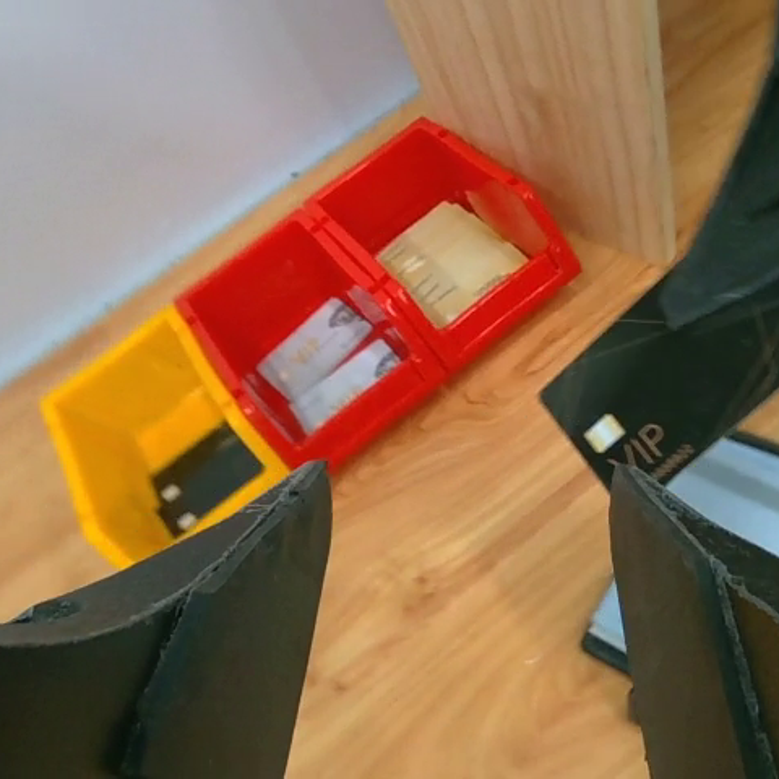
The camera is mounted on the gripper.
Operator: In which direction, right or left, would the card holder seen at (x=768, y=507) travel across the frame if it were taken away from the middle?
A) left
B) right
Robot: B)
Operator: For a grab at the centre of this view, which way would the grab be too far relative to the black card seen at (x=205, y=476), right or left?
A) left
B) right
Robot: B)
